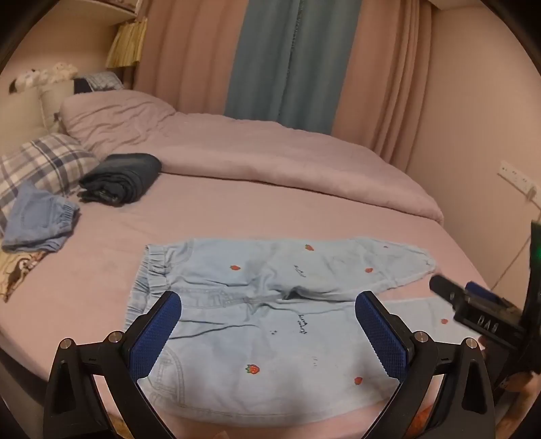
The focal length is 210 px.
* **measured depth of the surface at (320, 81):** 111.3 cm
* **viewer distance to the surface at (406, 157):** 131.5 cm
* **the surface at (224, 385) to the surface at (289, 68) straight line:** 147.0 cm
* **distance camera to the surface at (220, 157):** 62.5 cm
